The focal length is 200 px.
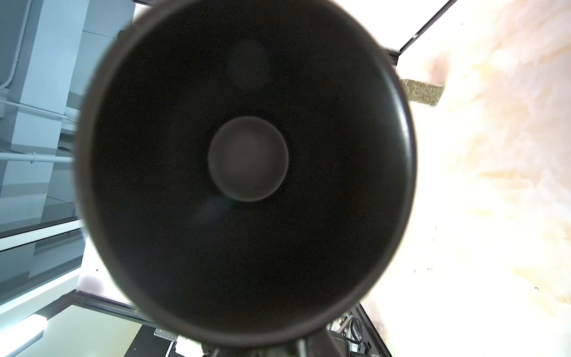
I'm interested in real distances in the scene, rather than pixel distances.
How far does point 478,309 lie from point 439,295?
0.06 meters

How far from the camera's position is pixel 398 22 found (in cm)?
57.4

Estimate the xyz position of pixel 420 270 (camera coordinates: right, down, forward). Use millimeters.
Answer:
(264, 176, 369)

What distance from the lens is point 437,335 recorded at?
0.31m

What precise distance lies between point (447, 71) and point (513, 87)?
0.511 ft

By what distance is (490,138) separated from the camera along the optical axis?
292 millimetres

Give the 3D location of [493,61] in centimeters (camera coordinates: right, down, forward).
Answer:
(34.1, -15.8, 31.4)

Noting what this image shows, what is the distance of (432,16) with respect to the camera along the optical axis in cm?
52.3

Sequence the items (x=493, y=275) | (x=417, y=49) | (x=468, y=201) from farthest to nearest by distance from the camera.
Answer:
(x=417, y=49)
(x=468, y=201)
(x=493, y=275)

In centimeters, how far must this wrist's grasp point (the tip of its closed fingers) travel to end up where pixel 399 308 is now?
44.4

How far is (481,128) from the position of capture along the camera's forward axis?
310 mm

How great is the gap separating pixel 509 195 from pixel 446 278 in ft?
0.47

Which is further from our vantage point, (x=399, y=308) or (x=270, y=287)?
(x=399, y=308)

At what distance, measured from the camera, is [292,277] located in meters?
0.07

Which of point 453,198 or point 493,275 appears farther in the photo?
point 453,198

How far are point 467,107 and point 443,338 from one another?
34.7 centimetres

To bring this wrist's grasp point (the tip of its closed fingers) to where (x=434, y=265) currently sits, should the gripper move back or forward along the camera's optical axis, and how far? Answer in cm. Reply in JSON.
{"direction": "forward", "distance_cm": 24.5}

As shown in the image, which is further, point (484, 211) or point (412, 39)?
point (412, 39)

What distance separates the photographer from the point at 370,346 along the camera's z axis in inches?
17.53

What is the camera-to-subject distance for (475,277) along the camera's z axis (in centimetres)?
27.2

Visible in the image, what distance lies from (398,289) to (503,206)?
245 millimetres

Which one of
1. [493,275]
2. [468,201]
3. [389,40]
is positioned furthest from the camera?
[389,40]

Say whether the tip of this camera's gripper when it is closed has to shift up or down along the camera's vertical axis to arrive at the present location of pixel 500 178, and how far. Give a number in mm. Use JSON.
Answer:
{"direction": "up", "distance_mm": 39}

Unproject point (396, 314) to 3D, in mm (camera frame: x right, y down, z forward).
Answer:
(241, 275, 405)

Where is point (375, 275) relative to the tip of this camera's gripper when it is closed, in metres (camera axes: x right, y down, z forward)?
(0.028, -0.023, -0.040)

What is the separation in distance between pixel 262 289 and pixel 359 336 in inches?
22.78

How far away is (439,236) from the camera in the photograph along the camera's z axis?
0.34 m
